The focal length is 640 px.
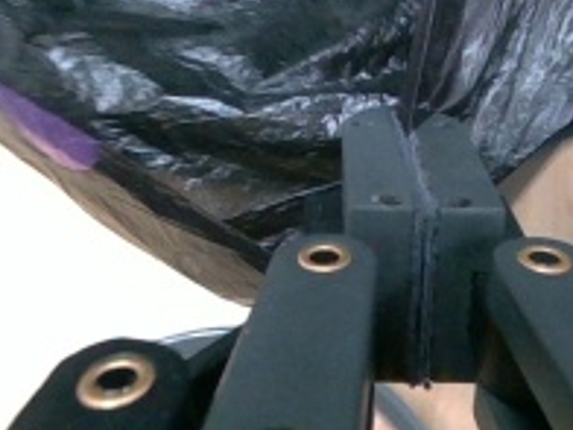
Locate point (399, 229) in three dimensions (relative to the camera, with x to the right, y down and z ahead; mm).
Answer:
(16, 2, 87)

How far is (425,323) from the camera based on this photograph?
9.0cm

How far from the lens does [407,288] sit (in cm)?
8.9

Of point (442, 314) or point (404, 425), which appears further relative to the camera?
point (404, 425)

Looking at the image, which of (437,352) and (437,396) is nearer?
(437,352)

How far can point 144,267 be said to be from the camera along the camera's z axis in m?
0.395

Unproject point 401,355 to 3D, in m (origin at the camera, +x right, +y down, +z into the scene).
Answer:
(0.017, 0.020, 0.091)

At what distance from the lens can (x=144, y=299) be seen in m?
0.387

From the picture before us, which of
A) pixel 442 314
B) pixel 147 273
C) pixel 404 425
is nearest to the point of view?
pixel 442 314

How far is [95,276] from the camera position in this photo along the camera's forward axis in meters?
0.396

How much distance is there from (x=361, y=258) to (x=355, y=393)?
0.023 metres

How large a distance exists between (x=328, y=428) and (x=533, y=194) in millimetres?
363

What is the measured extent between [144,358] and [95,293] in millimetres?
341

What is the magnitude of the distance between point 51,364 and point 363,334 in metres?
0.351

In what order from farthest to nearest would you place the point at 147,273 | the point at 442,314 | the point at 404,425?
the point at 147,273 → the point at 404,425 → the point at 442,314

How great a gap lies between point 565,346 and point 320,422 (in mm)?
26

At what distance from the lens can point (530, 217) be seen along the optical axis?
0.379 metres

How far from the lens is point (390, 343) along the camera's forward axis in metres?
0.091

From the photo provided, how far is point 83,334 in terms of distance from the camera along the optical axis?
38.4 cm

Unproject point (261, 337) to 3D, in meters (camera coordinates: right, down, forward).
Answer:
(-0.002, 0.013, 0.067)

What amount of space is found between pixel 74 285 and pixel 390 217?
34.1 centimetres

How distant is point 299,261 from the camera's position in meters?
0.080
